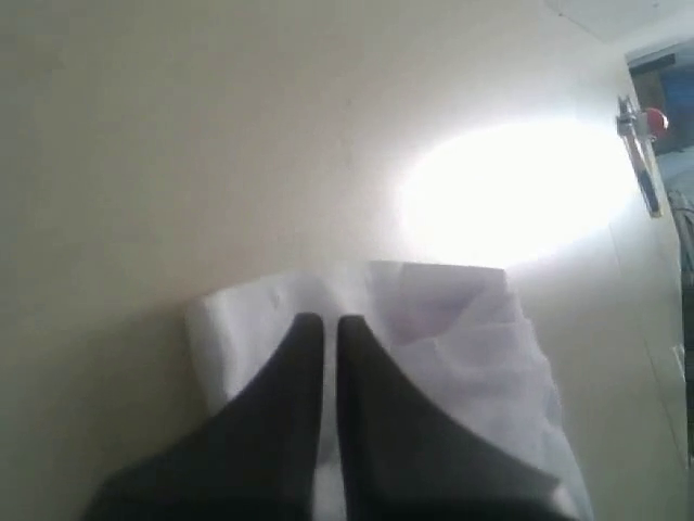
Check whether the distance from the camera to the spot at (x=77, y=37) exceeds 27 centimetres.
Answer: No.
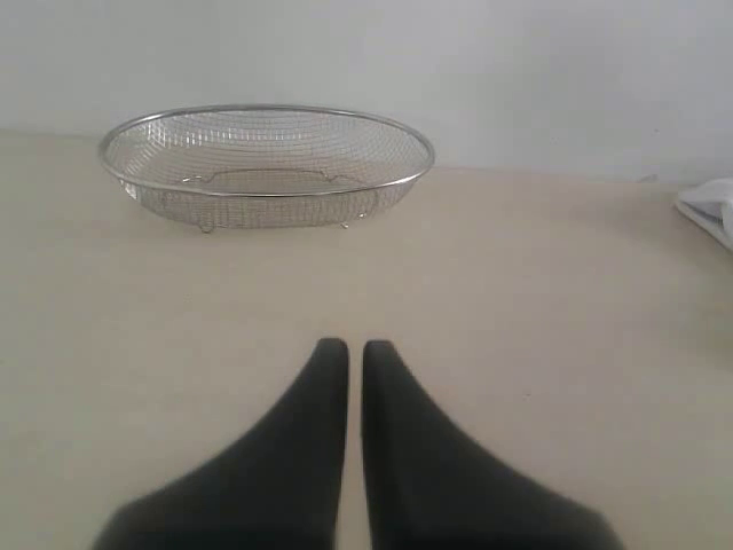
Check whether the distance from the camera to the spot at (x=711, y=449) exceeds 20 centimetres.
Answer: Yes.
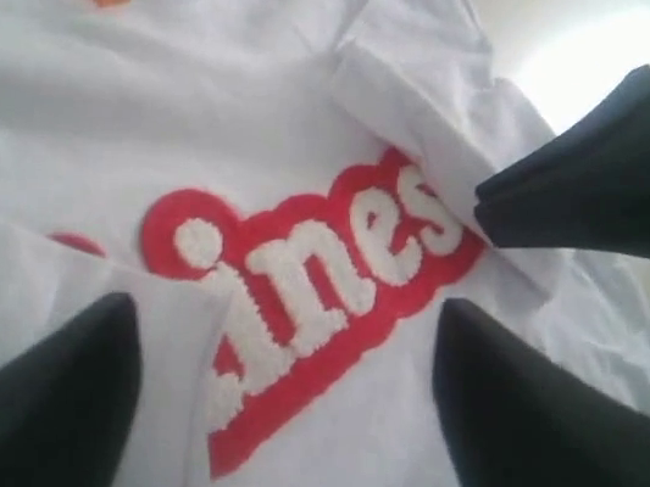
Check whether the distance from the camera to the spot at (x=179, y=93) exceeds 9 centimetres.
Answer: Yes.
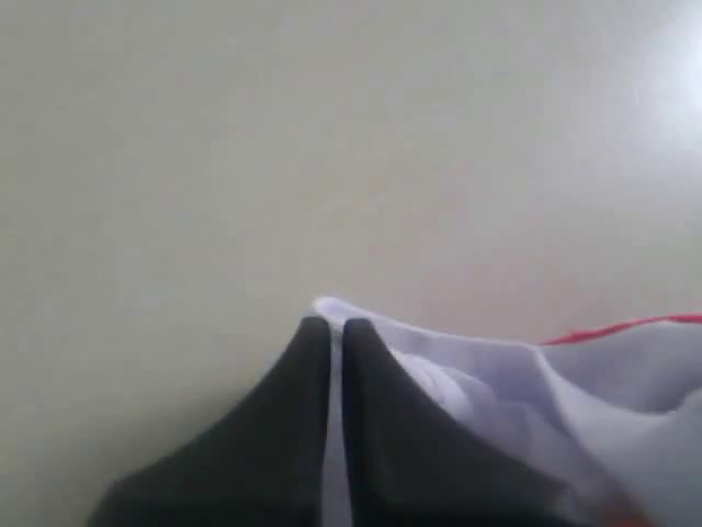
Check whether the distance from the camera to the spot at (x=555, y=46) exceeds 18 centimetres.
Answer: Yes.
